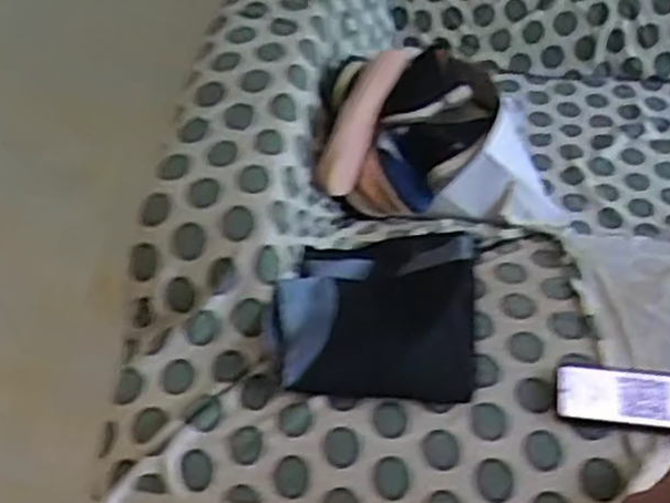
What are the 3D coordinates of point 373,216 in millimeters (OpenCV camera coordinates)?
(57, -51, 1241)

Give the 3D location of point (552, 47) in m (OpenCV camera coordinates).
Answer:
(0.404, -0.381, 1.586)

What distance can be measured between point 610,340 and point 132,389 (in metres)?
0.592

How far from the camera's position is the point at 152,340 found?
3.571 ft

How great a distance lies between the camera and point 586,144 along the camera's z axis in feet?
4.837

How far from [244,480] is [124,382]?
0.210 meters

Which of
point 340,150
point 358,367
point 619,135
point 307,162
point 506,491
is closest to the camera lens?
point 506,491

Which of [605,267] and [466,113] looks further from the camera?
[466,113]

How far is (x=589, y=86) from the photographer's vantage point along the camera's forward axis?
157.2 cm

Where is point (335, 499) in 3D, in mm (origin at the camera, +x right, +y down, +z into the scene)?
(0, 279, 953)

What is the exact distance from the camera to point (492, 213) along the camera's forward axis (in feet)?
4.270

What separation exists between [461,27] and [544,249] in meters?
0.595

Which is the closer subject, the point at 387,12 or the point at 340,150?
the point at 340,150

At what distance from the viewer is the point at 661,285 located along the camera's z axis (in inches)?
43.24

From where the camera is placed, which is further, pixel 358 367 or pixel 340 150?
pixel 340 150

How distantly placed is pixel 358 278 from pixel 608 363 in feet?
1.076

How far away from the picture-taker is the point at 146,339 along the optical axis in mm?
1093

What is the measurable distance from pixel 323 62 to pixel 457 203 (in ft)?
0.954

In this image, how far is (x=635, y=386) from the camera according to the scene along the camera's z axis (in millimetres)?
966

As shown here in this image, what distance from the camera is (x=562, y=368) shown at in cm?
99.3

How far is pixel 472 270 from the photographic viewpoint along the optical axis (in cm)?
109.0

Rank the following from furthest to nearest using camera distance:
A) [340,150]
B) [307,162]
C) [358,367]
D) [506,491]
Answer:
1. [340,150]
2. [307,162]
3. [358,367]
4. [506,491]

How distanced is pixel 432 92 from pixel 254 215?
0.379m
